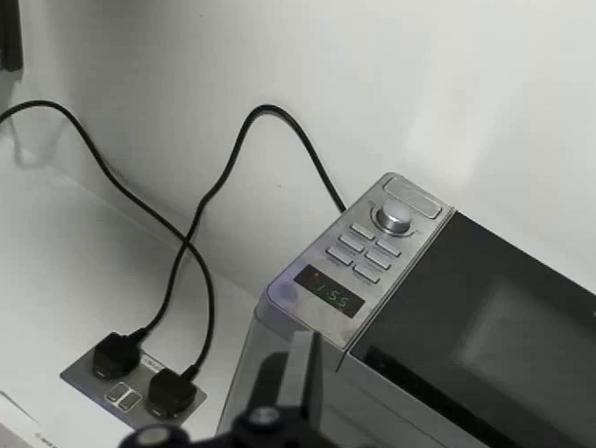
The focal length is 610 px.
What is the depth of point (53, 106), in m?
0.816
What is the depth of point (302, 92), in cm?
64.5
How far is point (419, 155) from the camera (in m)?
0.624
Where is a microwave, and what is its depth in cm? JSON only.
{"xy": [486, 364], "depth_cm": 49.0}
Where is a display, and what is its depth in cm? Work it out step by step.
Pixel: (312, 278)
Endpoints: (301, 271), (358, 309)
Apparent size = sqrt((358 - 301)^2 + (309 - 271)^2) = 69 px
Actual size ≈ 5.4 cm
Distance = focal length * actual size / apparent size = 610 * 5.4 / 69 = 47.7 cm
